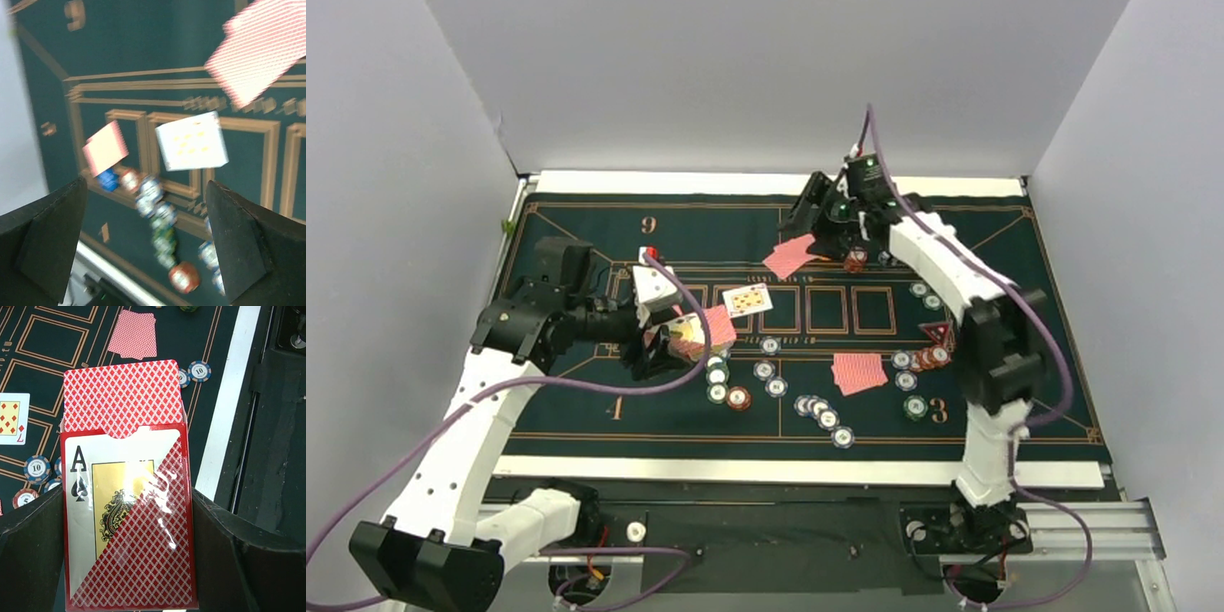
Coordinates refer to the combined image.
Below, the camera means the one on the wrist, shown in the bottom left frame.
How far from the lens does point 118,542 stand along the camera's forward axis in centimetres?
12.2

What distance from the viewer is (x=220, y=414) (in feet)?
1.408

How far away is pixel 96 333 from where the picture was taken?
43.5 centimetres

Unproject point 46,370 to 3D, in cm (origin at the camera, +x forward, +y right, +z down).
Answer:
(41.3, -18.1, -15.1)

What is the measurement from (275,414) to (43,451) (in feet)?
1.280

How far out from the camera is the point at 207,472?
408mm

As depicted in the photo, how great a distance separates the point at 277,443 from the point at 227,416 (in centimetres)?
9.3

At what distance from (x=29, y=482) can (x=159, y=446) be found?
317 millimetres

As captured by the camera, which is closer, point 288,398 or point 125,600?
point 125,600

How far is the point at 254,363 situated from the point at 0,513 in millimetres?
489

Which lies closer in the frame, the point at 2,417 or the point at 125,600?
the point at 125,600

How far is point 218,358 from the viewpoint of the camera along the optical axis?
0.448 meters

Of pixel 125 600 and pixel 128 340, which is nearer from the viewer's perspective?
pixel 125 600

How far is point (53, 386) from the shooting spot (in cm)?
40.9

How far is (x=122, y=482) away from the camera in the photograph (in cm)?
12.5

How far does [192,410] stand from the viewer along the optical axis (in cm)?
42.4

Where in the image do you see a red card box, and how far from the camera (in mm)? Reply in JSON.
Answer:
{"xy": [125, 535], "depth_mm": 122}

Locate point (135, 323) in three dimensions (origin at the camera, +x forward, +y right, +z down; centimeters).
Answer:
(44.6, -3.1, -24.1)
